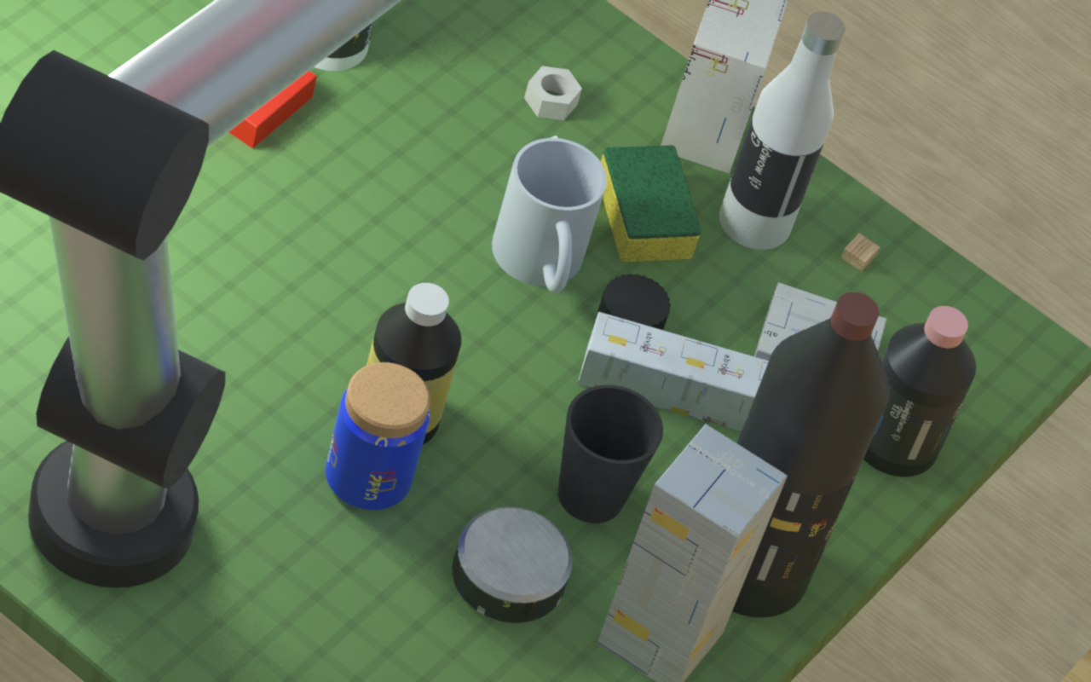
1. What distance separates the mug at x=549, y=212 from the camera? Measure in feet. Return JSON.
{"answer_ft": 8.9}
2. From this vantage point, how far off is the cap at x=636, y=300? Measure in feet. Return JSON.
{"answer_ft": 9.0}
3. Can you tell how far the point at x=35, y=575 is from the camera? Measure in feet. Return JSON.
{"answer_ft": 8.3}
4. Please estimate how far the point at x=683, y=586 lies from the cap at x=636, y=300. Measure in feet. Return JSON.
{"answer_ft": 1.1}
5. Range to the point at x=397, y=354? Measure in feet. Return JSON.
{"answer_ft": 8.5}
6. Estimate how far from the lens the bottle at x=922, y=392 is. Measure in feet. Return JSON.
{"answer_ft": 8.7}
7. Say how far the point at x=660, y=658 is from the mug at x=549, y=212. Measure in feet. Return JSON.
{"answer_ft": 1.2}
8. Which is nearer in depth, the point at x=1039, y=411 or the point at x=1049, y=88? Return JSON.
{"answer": "point at x=1039, y=411"}
